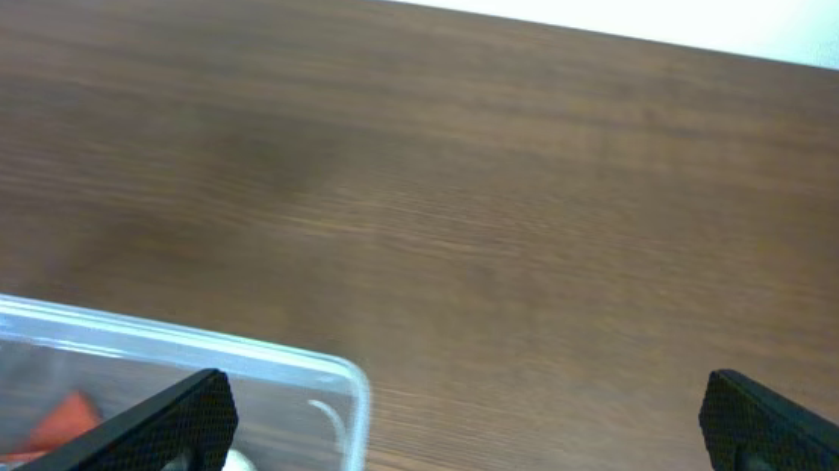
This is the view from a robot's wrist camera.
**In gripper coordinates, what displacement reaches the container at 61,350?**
27.2 cm left, then 14.9 cm down, then 18.7 cm forward

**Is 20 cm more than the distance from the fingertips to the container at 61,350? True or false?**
False

